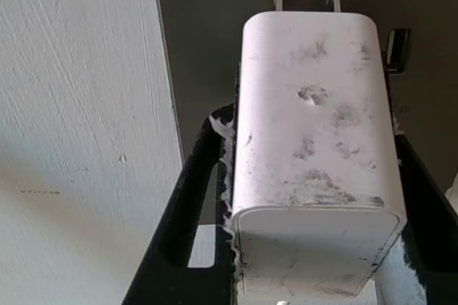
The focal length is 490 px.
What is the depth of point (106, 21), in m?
0.127
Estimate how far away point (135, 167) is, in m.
0.157
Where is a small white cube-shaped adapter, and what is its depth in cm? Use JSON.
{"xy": [317, 220], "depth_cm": 8.2}
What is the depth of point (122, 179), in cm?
16.0
